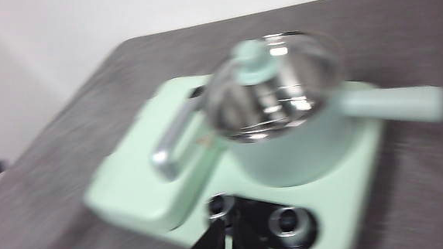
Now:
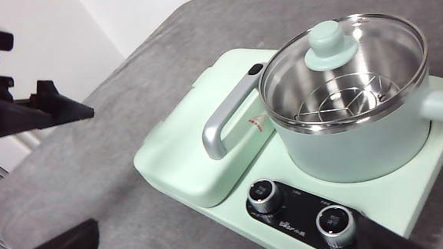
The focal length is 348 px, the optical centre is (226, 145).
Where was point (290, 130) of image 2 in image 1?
[235, 142]
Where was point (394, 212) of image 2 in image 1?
[338, 204]
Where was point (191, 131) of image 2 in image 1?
[141, 160]
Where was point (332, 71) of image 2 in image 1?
[265, 86]
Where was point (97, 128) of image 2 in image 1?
[44, 173]
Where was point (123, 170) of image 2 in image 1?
[77, 211]
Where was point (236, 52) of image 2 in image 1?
[176, 81]
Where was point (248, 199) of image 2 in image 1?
[207, 216]
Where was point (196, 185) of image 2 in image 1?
[154, 209]
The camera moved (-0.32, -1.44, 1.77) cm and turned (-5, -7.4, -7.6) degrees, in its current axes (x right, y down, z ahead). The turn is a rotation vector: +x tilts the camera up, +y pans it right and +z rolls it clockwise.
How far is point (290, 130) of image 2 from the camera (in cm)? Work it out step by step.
In image 1: (235, 142)
Lens distortion: small
With the camera's turn undone = (235, 142) rotated by (5, 7.4, 7.6) degrees = (283, 116)
Shift in y = 116 - 130 = -14 px
Pixels from centre = 116 - 145 = -29 px
Depth = (focal length * move down - pixels from centre * move ahead) / shift = (348 * (-1.44) - (-29) * 1.77) / (-14) = (-501.12 - (-51.33)) / (-14) = -449.79 / (-14) = 32.1 cm
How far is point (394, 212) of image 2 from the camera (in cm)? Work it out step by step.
In image 1: (338, 204)
Lens distortion: small
With the camera's turn undone = (338, 204) rotated by (5, 7.4, 7.6) degrees = (381, 193)
Shift in y = 193 - 212 = -19 px
Pixels from centre = 193 - 145 = 48 px
Depth = (focal length * move down - pixels from centre * move ahead) / shift = (348 * (-1.44) - 48 * 1.77) / (-19) = (-501.12 - 84.96) / (-19) = -586.08 / (-19) = 30.8 cm
